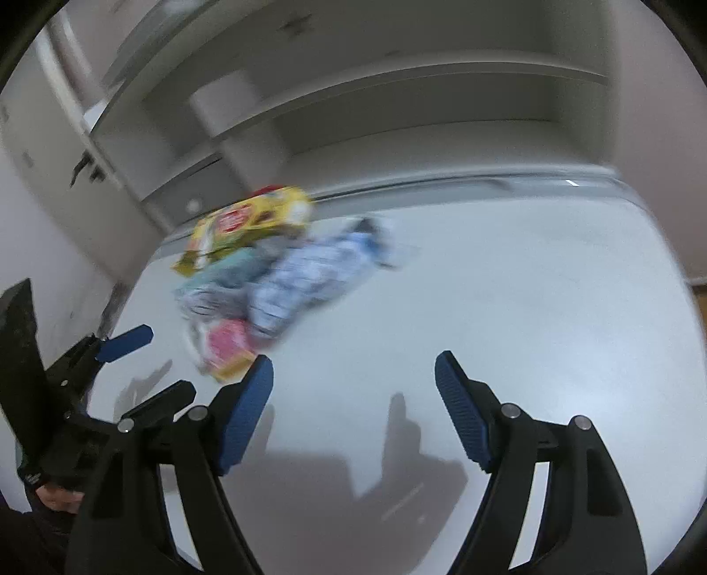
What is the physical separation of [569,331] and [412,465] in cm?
13.3

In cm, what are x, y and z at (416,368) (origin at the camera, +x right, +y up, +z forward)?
(4.0, -5.0, 16.5)

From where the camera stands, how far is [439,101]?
325 millimetres

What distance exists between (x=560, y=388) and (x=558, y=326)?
4.3 centimetres

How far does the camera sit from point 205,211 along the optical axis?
42.2 centimetres

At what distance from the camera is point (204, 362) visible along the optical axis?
22.6cm

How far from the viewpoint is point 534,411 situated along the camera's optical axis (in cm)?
12.1

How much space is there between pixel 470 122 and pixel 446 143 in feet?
0.296

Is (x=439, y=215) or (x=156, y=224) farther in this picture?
(x=156, y=224)

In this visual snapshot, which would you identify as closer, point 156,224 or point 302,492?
point 302,492

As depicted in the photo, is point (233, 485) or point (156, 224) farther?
point (156, 224)

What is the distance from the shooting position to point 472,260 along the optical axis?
0.648 ft

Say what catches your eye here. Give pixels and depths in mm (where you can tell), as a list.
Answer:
- pale blue-and-white crumpled wrapper [309,274]: 208 mm
- white worktop [508,288]: 173 mm
- white shelving [398,97]: 334 mm
- pink packet [228,350]: 202 mm
- yellow packet [248,226]

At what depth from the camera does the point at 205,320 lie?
25.4 cm

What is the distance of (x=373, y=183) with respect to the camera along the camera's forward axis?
300mm

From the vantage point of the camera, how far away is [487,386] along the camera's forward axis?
0.084 meters

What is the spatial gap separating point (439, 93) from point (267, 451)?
0.477 m

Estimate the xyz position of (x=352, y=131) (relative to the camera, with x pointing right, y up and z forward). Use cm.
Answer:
(-0.4, 26.5, 39.7)
